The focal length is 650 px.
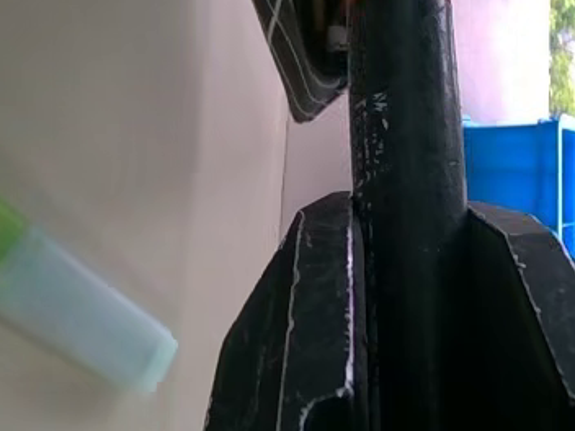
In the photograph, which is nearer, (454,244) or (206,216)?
(454,244)

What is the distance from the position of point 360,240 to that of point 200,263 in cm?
17.8

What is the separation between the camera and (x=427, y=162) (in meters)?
0.088

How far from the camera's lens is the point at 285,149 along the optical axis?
293 mm

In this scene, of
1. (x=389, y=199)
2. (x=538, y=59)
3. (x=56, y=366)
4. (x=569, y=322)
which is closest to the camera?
(x=569, y=322)

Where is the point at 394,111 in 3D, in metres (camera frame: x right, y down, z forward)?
(0.016, -0.015, 0.092)

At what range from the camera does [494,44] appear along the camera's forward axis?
1.620ft

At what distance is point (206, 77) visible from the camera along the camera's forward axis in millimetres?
257

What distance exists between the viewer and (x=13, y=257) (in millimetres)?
200

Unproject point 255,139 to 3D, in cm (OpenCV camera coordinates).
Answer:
(-1.3, -3.3, 28.0)

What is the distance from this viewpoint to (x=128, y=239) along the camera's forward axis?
23.2cm

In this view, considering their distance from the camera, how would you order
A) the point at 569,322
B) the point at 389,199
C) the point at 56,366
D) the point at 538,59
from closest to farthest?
1. the point at 569,322
2. the point at 389,199
3. the point at 56,366
4. the point at 538,59

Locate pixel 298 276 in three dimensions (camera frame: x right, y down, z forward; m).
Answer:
(0.001, 0.006, 0.071)

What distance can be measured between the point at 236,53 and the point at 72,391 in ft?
0.460

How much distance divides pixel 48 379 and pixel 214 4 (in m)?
0.149

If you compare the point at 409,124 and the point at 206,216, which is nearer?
the point at 409,124

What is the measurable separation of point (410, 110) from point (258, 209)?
193 millimetres

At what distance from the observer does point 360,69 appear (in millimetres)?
98

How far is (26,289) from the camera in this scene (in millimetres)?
204

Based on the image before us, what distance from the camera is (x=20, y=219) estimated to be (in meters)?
0.201

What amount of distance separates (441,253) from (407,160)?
0.047ft

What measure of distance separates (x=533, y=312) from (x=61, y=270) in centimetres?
17.7

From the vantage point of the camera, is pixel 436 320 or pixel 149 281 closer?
pixel 436 320
